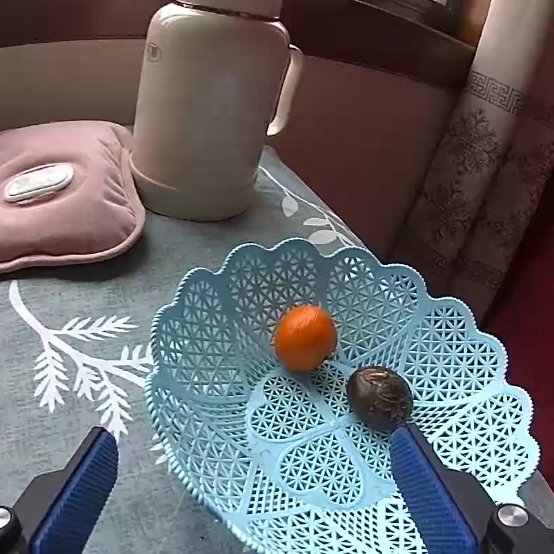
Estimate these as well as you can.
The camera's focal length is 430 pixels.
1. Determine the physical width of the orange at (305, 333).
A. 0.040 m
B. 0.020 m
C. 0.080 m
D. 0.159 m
A
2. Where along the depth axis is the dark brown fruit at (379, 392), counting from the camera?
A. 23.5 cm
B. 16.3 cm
A
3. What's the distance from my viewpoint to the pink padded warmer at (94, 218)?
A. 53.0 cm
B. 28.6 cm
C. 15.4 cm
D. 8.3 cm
B
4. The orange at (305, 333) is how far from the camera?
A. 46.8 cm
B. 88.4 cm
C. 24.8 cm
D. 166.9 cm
C
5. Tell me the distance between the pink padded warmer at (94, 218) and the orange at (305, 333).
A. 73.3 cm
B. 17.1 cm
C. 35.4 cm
B
